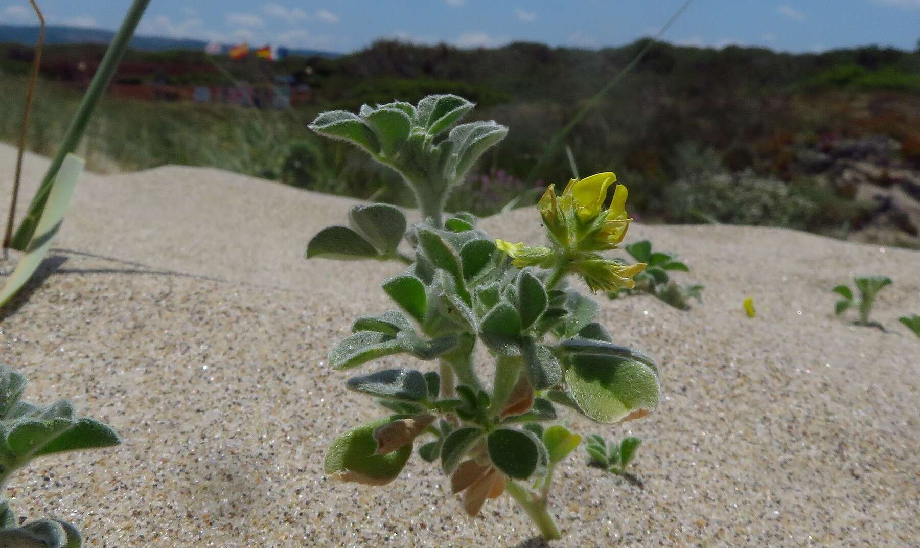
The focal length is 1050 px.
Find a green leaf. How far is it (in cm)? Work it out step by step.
Position in the image: (605, 350)
Opposite edges: (560, 342), (654, 360)
Apparent size = √((654 − 560)² + (360 − 342)²) = 96 px
Actual size ≈ 1.4 cm
Depth = focal length × actual size ÷ apparent size = 1050 × 1.4 ÷ 96 = 15.3 cm
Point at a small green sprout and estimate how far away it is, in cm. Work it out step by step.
Position in the image: (479, 313)
Opposite edges: (424, 99), (546, 537)
Apparent size = √((546 − 424)² + (537 − 99)²) = 455 px
Actual size ≈ 6.7 cm
Depth = focal length × actual size ÷ apparent size = 1050 × 6.7 ÷ 455 = 15.5 cm
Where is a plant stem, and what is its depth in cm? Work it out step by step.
Position in the image: (533, 509)
Opposite edges: (509, 480), (558, 538)
Apparent size = √((558 − 509)² + (538 − 480)²) = 76 px
Actual size ≈ 1.3 cm
Depth = focal length × actual size ÷ apparent size = 1050 × 1.3 ÷ 76 = 18.0 cm
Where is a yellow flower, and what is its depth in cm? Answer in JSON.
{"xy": [607, 273], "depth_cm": 14.4}
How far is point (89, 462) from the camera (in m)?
0.190
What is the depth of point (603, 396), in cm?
14.4
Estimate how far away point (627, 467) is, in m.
0.212
